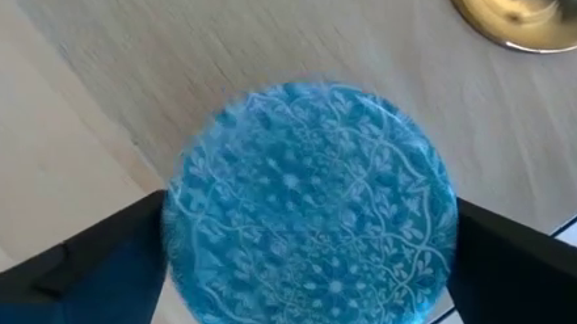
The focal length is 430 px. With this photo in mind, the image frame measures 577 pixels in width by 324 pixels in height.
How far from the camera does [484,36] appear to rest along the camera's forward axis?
127 mm

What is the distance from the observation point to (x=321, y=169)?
85 mm

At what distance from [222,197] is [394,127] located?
0.122 ft

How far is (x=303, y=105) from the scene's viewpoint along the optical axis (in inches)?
3.37

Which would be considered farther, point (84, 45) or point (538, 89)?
point (538, 89)

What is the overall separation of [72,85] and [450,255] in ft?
0.79

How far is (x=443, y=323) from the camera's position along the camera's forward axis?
324mm

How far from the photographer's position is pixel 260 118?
0.280 feet

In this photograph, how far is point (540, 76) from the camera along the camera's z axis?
133 millimetres

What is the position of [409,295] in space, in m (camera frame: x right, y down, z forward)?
(0.024, 0.026, 0.087)

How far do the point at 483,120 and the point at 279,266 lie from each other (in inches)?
3.32

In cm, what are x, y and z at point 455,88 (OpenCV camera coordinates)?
(5.0, -2.2, 13.0)

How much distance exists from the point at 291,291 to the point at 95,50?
0.269ft

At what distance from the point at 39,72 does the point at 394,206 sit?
0.24 metres

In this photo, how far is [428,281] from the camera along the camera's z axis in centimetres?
8.7

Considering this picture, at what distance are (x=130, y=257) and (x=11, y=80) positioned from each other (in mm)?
226

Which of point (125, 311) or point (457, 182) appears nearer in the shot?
point (125, 311)

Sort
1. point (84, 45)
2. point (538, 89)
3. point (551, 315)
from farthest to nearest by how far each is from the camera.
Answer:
point (538, 89) > point (84, 45) > point (551, 315)

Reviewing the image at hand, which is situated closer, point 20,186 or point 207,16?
point 207,16

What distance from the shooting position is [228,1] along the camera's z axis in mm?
115

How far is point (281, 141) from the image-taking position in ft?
0.28

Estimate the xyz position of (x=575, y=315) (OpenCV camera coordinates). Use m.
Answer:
(0.043, 0.023, 0.067)

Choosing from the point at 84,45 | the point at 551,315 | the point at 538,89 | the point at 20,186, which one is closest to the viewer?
the point at 551,315
